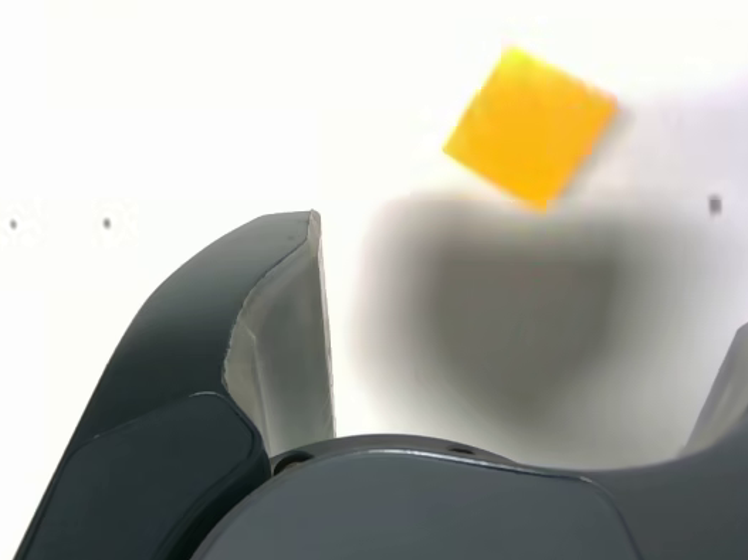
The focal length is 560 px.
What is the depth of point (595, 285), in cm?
22.3
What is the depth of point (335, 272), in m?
0.251
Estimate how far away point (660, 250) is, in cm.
21.3
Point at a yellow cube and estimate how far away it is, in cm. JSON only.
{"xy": [530, 128], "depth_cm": 17.6}
